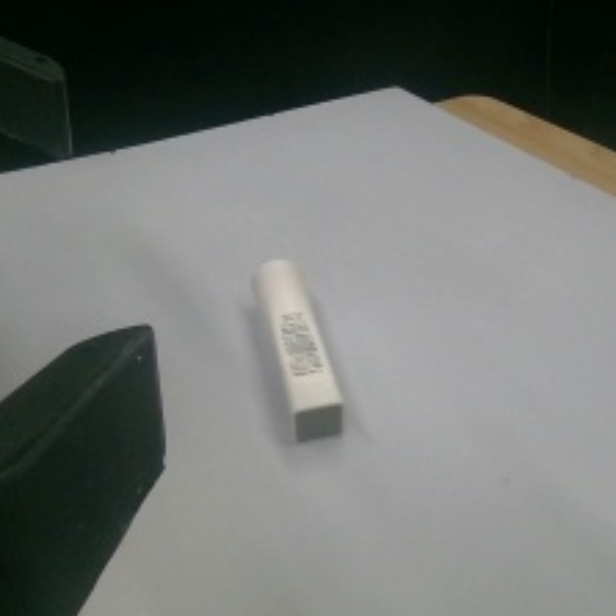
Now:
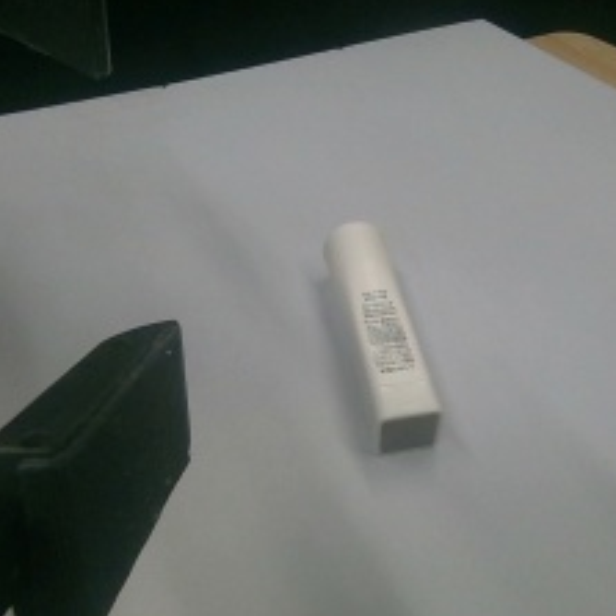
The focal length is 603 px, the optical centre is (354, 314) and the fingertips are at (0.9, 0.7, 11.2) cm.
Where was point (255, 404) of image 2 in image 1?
[193, 410]
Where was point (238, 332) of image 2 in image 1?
[179, 354]
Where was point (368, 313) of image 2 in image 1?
[286, 331]
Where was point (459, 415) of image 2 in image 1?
[363, 410]
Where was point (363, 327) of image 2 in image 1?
[281, 342]
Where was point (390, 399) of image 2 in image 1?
[302, 395]
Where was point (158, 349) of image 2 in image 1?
[127, 355]
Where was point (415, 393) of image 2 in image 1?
[323, 390]
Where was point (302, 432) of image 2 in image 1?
[233, 430]
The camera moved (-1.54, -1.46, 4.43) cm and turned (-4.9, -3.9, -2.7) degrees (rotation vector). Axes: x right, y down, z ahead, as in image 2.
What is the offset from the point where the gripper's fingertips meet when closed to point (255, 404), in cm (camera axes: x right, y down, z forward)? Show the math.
Same point in image 1: (193, 410)
Lens distortion: small
Corrected for the turn = (193, 410) rotated by (4.9, 3.9, 2.7) degrees = (235, 350)
Parallax in y = 350 - 404 = -54 px
Pixels from centre = 350 - 314 = 36 px
Depth = (focal length * move down - pixels from centre * move ahead) / parallax = (603 * (-1.46) - 36 * 4.43) / (-54) = (-880.38 - 159.48) / (-54) = -1039.86 / (-54) = 19.3 cm
Right of the camera = (x - centre x) * depth / focal length = (255 - 354) * 19.3 / 603 = -3.2 cm
Down from the camera = (y - centre y) * depth / focal length = (404 - 314) * 19.3 / 603 = 2.9 cm
Offset = (right, down, depth) - fingertips = (-3.2, 2.9, 19.3) - (0.9, 0.7, 11.2) = (-4.1, 2.2, 8.1) cm
Between the fingers? no
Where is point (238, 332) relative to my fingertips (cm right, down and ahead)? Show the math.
Same point in image 1: (179, 354)
Lens distortion: small
Corrected for the turn = (179, 354) rotated by (4.9, 3.9, 2.7) degrees = (222, 295)
Parallax in y = 295 - 332 = -37 px
Pixels from centre = 295 - 314 = -19 px
Depth = (focal length * move down - pixels from centre * move ahead) / parallax = (603 * (-1.46) - (-19) * 4.43) / (-37) = (-880.38 - (-84.17)) / (-37) = -796.21 / (-37) = 21.5 cm
Right of the camera = (x - centre x) * depth / focal length = (238 - 354) * 21.5 / 603 = -4.1 cm
Down from the camera = (y - centre y) * depth / focal length = (332 - 314) * 21.5 / 603 = 0.6 cm
Offset = (right, down, depth) - fingertips = (-4.1, 0.6, 21.5) - (0.9, 0.7, 11.2) = (-5.0, -0.1, 10.3) cm
Between the fingers? no
